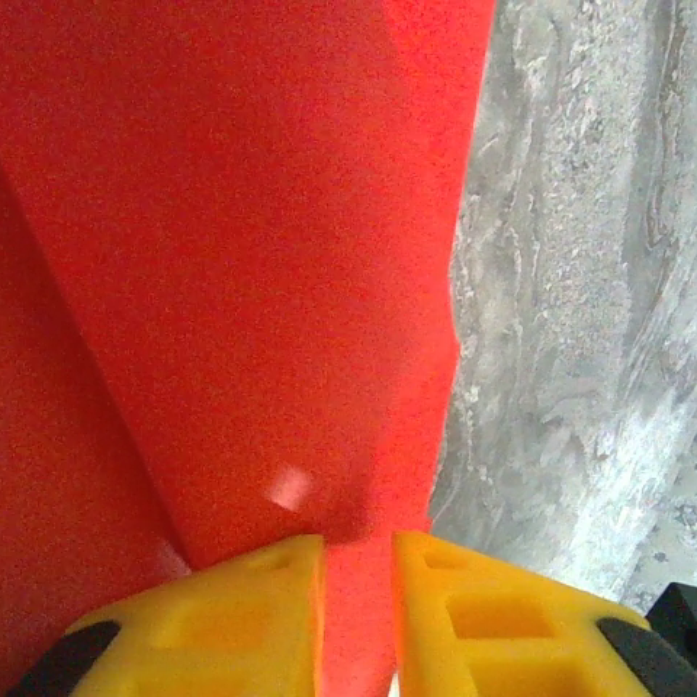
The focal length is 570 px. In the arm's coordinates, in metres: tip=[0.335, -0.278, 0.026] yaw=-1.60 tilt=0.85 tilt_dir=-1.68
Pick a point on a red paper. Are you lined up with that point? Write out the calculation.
Red paper: pixel (211, 262)
Going straight down, the gripper lands at: (341, 554)
Gap right in the image ≈ -0.015 m
Gap up in the image ≈ 0.054 m
Image right, in the arm's axes = (cos(yaw), sin(yaw)) = (cos(-1.60), sin(-1.60)) = (-0.029, -1.000)
Image up, in the arm's axes = (-sin(yaw), cos(yaw)) = (1.000, -0.029)
Move = gap right * image right + gap up * image up = -0.015 * (-0.029, -1.000) + 0.054 * (1.000, -0.029) = (0.054, 0.013) m
Goal = tip + move = (0.335, -0.278) + (0.054, 0.013) = (0.389, -0.265) m
Distance to move = sqrt(0.054^2 + 0.013^2) = 0.056 m
Lined up (within 0.02 m)? 0.056 >= 0.02, so no
